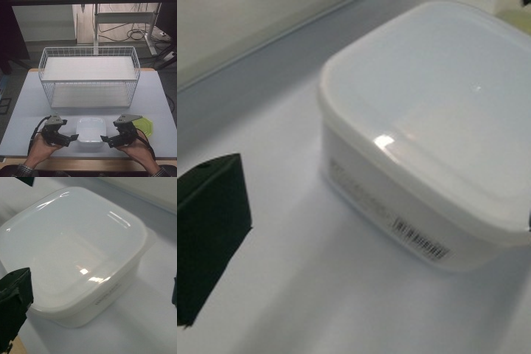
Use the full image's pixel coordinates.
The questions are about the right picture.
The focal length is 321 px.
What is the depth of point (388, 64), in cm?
14.3
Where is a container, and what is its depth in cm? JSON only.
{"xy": [457, 124], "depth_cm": 13.1}
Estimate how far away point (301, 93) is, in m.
0.21
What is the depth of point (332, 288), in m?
0.15
